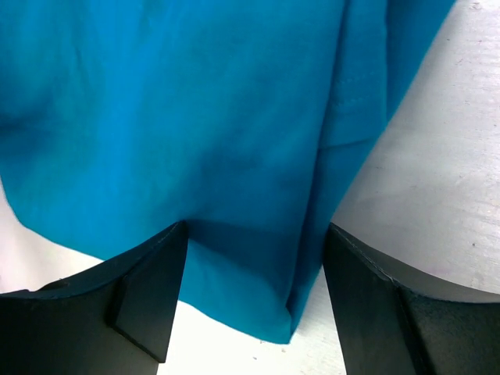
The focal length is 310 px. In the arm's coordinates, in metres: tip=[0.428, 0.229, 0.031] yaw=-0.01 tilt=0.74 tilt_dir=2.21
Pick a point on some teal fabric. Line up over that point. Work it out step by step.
Teal fabric: at (230, 116)
Spot straight below the gripper: (253, 229)
Offset right in the image ≈ -0.005 m
Offset up in the image ≈ 0.054 m
Image right, in the arm's axes = (cos(yaw), sin(yaw)) = (cos(-0.01), sin(-0.01)) = (1.000, -0.010)
Image up, in the arm's axes = (-sin(yaw), cos(yaw)) = (0.010, 1.000)
Move = offset right × image right + offset up × image up = -0.005 × (1.000, -0.010) + 0.054 × (0.010, 1.000) = (-0.004, 0.054) m
Target = tip + move = (0.428, 0.229) + (-0.004, 0.054) = (0.424, 0.283) m
Length of the move = √((-0.004)² + 0.054²) = 0.054 m
Lined up to begin with (within 0.02 m)? 0.054 ≥ 0.02, so no
